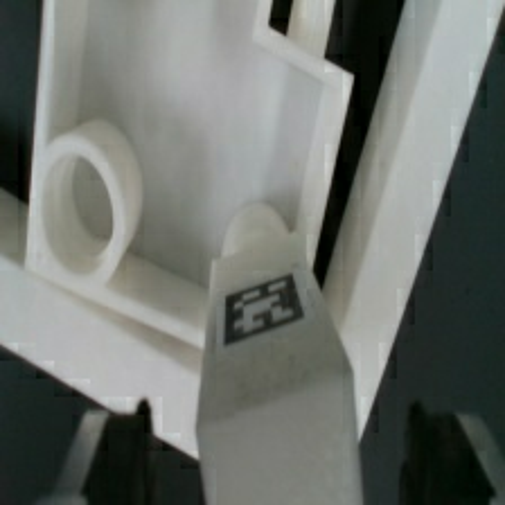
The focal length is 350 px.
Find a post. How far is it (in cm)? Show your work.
Pixel: (271, 339)
Edge pixels: (204, 364), (344, 353)
Span in the image = √((344 - 204)² + (364 - 353)²) = 140 px
Actual span ≈ 3.1 cm
Distance = focal length · actual span / span in the image = 350 · 3.1 / 140 = 7.8 cm
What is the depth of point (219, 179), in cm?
15.4
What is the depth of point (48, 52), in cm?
12.1
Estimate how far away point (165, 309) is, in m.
0.141
